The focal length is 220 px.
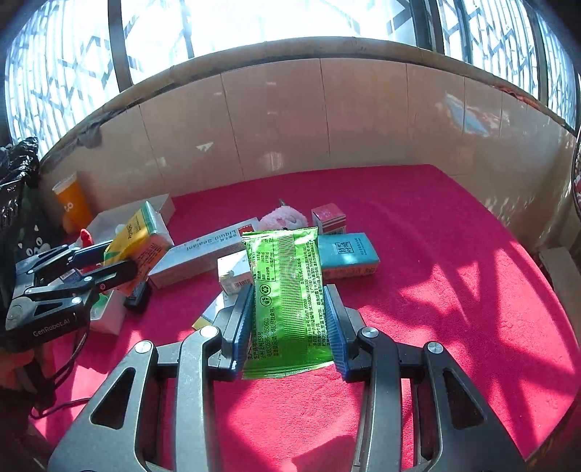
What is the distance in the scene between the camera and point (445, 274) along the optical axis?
216mm

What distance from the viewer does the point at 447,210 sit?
0.983 ft

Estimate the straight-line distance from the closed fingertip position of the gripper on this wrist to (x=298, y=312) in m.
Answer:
0.022

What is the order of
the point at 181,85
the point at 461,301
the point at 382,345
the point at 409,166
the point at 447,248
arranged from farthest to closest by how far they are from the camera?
1. the point at 409,166
2. the point at 181,85
3. the point at 447,248
4. the point at 461,301
5. the point at 382,345

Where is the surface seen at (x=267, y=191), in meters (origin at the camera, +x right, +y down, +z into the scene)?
(-0.040, -0.091, 0.432)

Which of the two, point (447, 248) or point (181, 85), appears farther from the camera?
point (181, 85)

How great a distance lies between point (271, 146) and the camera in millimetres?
443

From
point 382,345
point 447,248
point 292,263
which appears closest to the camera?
point 382,345

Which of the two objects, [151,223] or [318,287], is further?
[151,223]

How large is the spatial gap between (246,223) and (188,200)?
9.38 inches

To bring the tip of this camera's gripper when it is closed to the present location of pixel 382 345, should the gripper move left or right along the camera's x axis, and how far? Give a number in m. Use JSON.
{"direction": "right", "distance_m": 0.033}

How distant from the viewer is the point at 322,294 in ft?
0.373

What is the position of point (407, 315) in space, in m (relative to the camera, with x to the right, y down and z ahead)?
(0.120, 0.078, 0.194)

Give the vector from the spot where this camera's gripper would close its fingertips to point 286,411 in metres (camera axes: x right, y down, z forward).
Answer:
(-0.002, 0.108, 0.017)

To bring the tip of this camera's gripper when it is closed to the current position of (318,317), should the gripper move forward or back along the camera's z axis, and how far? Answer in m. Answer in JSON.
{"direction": "back", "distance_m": 0.023}

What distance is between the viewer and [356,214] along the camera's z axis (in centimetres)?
33.0

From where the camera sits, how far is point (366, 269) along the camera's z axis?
23.1 cm

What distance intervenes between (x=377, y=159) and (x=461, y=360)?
44.6cm

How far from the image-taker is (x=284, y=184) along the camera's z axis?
1.449 feet

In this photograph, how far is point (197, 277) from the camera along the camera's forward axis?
11.09 inches

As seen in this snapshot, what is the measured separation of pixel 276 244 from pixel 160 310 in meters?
0.213

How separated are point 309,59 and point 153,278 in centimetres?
46.3

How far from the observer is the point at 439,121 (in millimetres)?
402

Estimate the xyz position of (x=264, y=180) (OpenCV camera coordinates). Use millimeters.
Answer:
(-50, -123, 473)

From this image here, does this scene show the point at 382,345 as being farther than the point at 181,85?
No

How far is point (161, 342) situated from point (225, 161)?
0.379m

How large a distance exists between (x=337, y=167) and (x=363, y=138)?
0.091 meters
